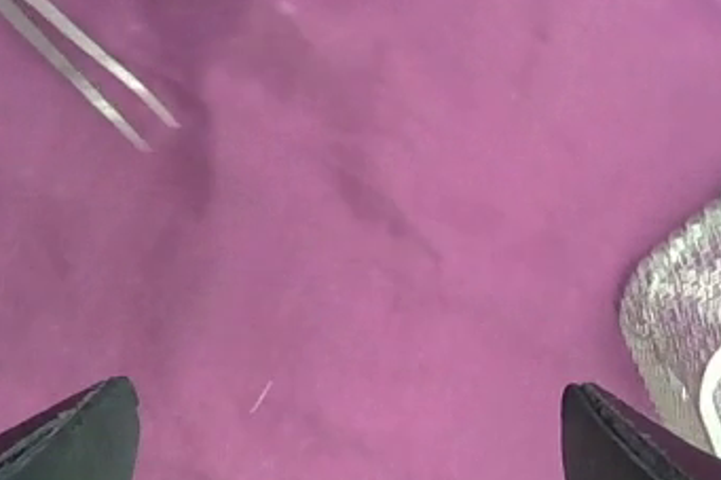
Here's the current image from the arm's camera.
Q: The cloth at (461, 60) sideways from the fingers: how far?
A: Right 0.030 meters.
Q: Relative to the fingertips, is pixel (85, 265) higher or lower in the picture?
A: Higher.
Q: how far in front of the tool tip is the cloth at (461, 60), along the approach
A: 0.157 meters.
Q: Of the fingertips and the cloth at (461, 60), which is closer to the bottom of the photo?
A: The fingertips.
